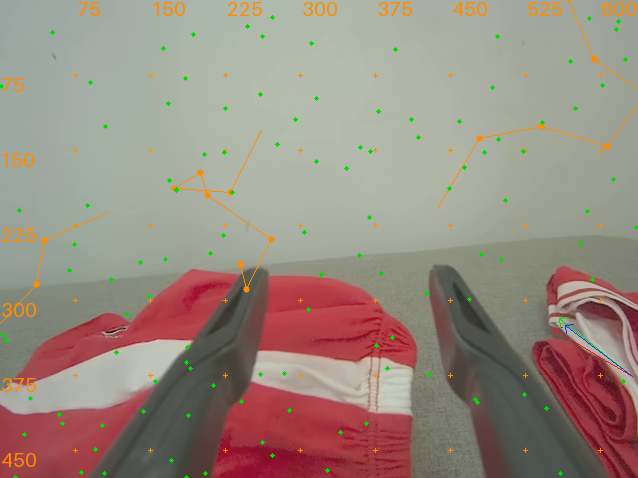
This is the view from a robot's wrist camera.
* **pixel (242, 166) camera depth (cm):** 56.5
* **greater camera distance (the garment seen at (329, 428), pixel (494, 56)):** pixel (494, 56)
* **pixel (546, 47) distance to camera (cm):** 48.0
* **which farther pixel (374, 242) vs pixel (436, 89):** pixel (374, 242)
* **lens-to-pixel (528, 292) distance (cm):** 33.1
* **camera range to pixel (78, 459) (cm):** 19.7
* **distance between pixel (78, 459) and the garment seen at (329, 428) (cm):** 13.1
